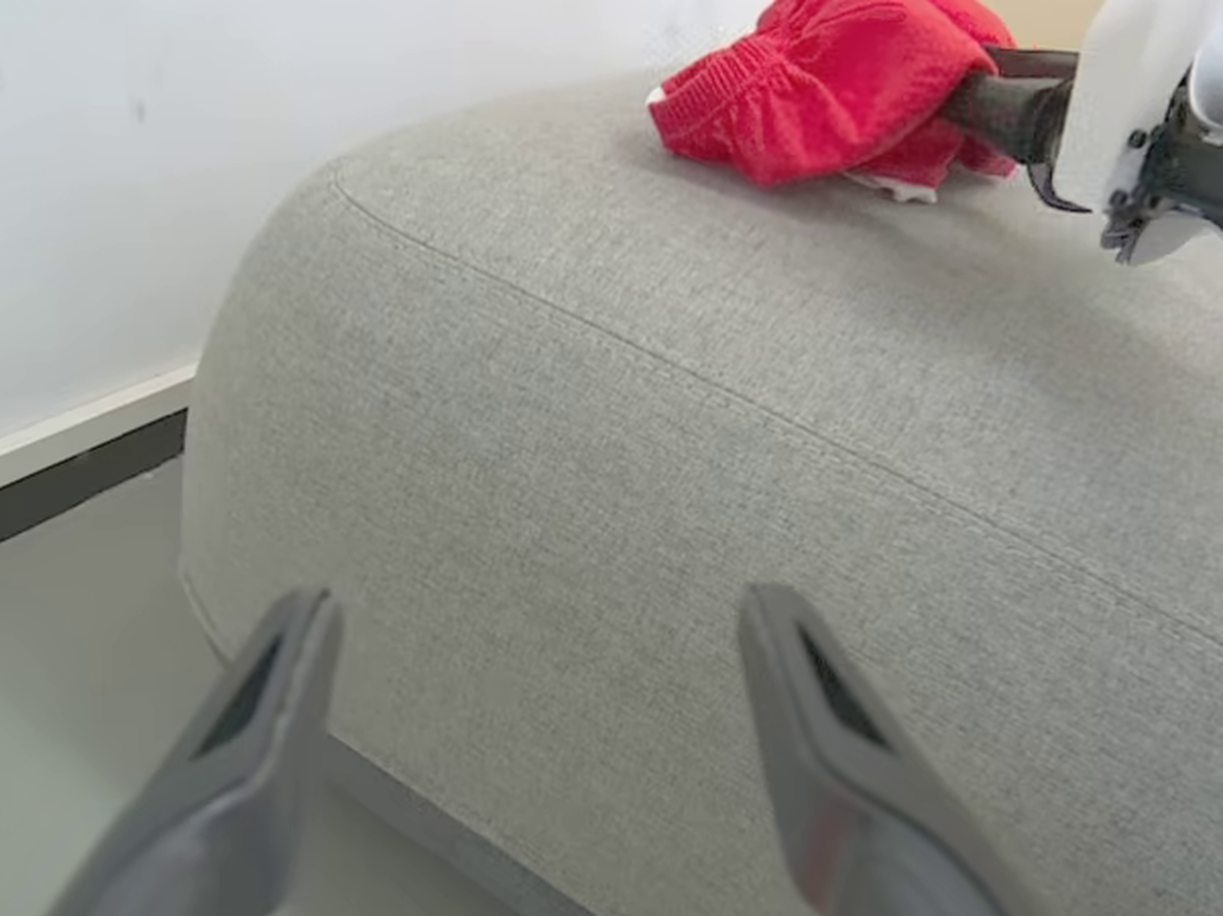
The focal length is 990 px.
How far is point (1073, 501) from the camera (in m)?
0.303
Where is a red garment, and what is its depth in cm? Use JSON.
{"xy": [806, 102], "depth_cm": 36.9}
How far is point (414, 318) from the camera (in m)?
0.354
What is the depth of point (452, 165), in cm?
38.3
